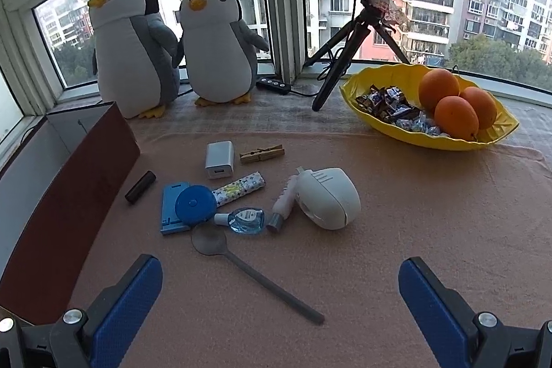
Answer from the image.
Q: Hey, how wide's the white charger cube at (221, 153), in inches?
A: It's about 1.5 in across.
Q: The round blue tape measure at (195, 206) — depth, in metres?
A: Around 0.312 m.
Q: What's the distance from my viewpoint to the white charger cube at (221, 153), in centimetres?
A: Close to 36.8 cm.
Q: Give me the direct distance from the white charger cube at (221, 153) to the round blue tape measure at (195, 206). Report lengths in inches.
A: About 3.5 in.
